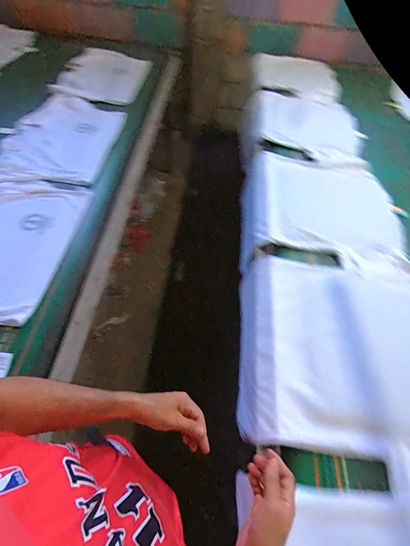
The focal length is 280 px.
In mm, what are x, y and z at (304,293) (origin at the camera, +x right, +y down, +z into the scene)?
(286, 59, 801)

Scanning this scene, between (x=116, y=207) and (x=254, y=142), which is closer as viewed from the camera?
(x=116, y=207)

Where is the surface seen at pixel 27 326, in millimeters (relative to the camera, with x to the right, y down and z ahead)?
(-454, 138, 715)

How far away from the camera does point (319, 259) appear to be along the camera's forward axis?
2.903ft

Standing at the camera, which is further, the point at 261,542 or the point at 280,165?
the point at 280,165

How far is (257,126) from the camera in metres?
1.32

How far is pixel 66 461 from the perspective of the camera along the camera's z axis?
28.2cm

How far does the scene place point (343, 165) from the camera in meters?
1.17

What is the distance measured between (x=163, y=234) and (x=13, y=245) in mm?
470

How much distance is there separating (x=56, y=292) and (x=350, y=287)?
830 millimetres

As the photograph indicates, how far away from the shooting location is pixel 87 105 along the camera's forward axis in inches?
48.32

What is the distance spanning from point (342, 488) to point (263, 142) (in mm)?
1201

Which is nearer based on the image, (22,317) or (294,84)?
(22,317)

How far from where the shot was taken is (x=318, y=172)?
3.781 ft

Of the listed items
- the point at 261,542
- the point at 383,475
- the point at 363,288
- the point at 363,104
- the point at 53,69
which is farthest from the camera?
the point at 53,69

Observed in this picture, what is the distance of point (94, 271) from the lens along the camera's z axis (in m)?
0.80

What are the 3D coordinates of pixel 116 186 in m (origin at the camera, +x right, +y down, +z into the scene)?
(-0.330, -0.321, 1.042)

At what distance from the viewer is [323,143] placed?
126.0cm

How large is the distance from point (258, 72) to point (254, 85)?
0.06m

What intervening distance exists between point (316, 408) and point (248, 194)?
0.85 m

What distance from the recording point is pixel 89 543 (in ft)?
0.78

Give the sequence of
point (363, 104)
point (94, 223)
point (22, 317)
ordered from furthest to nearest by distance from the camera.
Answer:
point (363, 104)
point (94, 223)
point (22, 317)
